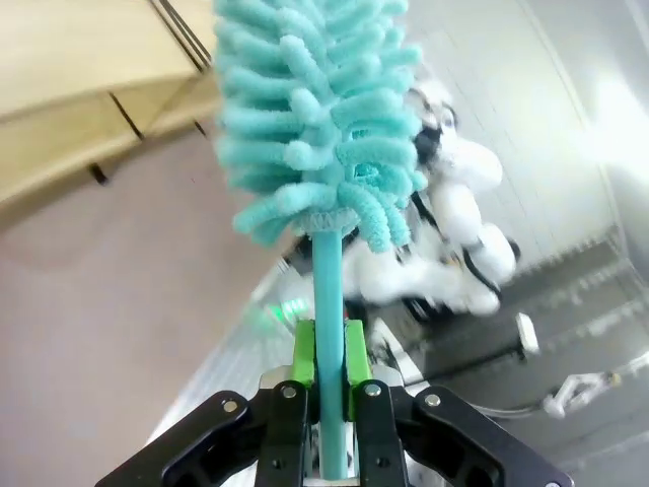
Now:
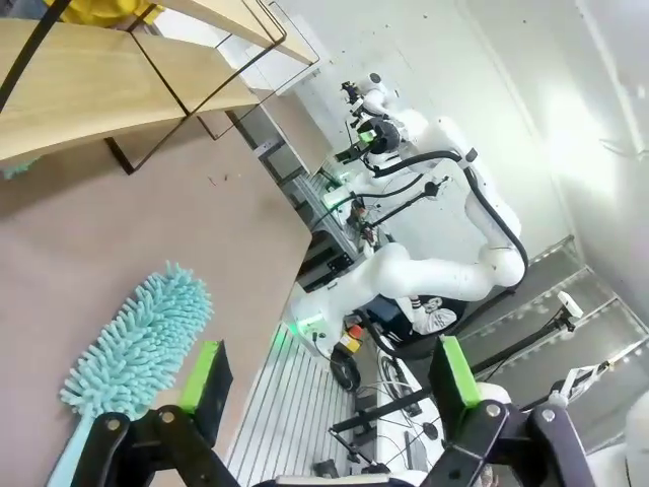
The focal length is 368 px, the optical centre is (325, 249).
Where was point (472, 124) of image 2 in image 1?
[517, 101]
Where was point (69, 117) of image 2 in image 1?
[16, 173]
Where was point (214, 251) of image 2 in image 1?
[183, 248]
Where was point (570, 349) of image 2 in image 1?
[598, 347]
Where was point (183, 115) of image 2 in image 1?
[133, 138]
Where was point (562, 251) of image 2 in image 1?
[606, 241]
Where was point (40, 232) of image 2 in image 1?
[18, 249]
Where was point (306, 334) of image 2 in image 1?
[291, 319]
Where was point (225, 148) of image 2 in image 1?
[217, 141]
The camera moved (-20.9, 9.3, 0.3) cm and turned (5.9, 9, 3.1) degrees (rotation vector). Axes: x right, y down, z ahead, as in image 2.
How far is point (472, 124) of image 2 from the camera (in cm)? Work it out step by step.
In image 1: (517, 101)
Lens distortion: too large to triangulate
Depth ≈ 326.3 cm
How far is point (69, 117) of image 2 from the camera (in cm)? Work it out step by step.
In image 1: (16, 173)
Lens distortion: too large to triangulate
Depth ≈ 29.7 cm
